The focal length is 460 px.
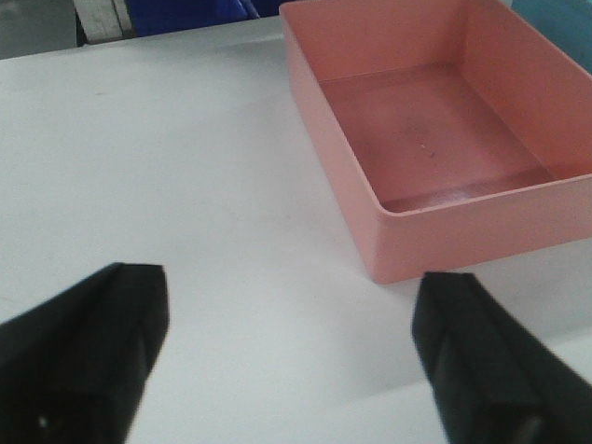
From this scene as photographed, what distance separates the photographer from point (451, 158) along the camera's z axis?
45.3 cm

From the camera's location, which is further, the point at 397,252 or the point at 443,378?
the point at 397,252

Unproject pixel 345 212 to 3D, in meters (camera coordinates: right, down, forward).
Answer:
(0.042, -0.008, 0.392)

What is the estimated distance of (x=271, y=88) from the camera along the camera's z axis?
0.519 meters

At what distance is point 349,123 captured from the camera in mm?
483

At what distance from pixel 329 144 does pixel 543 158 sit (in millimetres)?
215

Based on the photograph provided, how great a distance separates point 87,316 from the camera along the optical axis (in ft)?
0.292

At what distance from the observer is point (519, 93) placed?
45.4cm

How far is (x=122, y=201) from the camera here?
1.363 feet

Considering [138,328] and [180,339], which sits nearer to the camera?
[138,328]

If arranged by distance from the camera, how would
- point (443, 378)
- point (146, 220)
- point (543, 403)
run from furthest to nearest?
point (146, 220), point (443, 378), point (543, 403)

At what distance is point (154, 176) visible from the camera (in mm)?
434

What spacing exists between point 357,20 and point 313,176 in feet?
0.612

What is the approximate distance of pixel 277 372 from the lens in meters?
0.317

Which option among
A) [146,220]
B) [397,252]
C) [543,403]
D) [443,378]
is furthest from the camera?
[146,220]

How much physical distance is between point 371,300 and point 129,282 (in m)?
0.272

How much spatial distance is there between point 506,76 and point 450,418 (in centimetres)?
45.7

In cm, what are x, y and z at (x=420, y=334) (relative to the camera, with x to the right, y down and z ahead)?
(2.9, 2.6, 10.9)

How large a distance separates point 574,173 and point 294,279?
0.876ft

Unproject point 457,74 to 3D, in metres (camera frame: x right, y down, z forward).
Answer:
(0.188, -0.172, 0.537)

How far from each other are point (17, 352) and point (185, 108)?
0.453 metres

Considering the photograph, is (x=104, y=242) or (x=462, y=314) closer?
(x=462, y=314)

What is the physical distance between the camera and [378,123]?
0.483 meters
